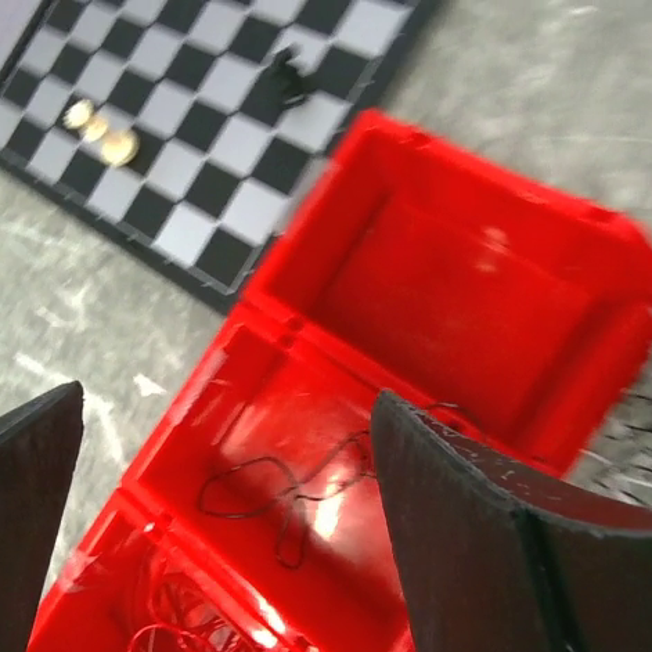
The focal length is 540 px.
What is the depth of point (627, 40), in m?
0.314
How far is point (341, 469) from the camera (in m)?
0.328
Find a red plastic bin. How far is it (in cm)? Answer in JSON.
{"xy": [478, 290], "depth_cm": 31.9}
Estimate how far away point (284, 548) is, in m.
0.325
